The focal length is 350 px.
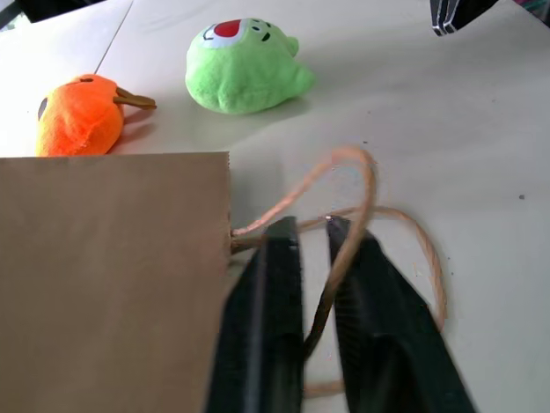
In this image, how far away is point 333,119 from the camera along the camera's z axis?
0.232 m

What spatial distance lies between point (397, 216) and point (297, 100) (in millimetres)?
124

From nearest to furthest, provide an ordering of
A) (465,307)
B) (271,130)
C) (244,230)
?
(465,307) < (244,230) < (271,130)

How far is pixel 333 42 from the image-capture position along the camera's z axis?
0.294m

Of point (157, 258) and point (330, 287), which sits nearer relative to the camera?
point (330, 287)

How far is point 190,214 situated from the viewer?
0.590 ft

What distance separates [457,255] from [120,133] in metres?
0.244

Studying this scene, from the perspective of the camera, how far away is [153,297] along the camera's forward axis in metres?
0.151

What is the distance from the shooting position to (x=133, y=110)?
294 mm

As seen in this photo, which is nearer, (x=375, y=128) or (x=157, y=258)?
(x=157, y=258)

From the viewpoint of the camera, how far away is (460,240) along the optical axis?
160mm

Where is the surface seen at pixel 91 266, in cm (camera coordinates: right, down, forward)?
(-8.4, 2.7, 15.8)

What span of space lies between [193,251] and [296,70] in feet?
0.487

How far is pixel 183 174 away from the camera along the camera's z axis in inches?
7.77

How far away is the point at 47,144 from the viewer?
24.4cm

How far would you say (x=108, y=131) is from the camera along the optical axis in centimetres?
25.5

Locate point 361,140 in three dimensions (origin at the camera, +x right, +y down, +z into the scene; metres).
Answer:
(0.053, -0.041, 0.213)

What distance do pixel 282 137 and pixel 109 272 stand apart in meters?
0.134

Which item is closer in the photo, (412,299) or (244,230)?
(412,299)

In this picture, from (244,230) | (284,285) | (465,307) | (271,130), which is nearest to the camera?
(284,285)

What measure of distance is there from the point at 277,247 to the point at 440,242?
0.391ft

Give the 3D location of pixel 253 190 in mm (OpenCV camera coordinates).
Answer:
(-12, -9, 203)
